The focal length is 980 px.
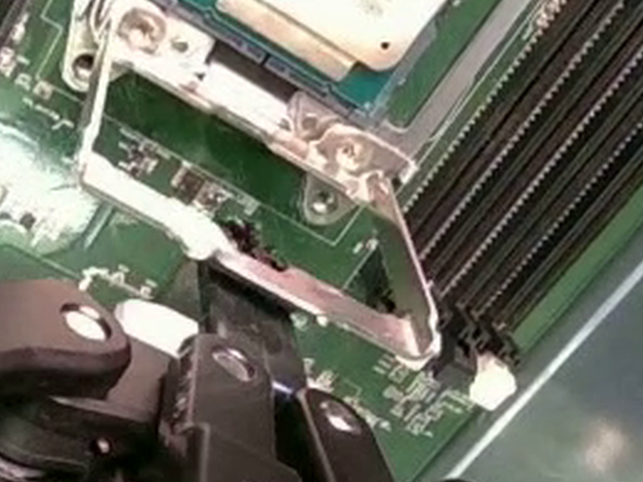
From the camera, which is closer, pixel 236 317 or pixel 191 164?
pixel 236 317

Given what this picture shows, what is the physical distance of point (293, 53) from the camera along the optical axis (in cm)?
18.8

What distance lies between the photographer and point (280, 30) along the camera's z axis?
0.186 m

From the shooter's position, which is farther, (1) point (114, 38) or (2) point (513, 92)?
(2) point (513, 92)

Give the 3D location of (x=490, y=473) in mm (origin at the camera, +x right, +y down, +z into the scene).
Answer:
(38, 53, 228)

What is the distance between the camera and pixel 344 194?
0.205 m

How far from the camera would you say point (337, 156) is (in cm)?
19.9

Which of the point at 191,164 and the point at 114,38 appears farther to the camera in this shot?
the point at 191,164

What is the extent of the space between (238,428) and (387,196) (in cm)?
10.0

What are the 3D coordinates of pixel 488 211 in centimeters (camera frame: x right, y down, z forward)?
(3.4, -0.6, 21.4)

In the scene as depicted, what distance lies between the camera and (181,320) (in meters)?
0.147

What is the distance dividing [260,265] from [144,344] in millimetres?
38

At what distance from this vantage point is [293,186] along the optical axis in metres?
0.207

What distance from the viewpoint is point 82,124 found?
0.185 meters

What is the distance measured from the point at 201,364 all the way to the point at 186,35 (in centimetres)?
8.4

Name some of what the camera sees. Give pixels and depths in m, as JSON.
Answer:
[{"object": "cpu cover", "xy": [164, 33], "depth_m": 0.184}]

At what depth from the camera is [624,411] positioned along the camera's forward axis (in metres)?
0.205

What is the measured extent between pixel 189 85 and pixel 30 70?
0.031 metres
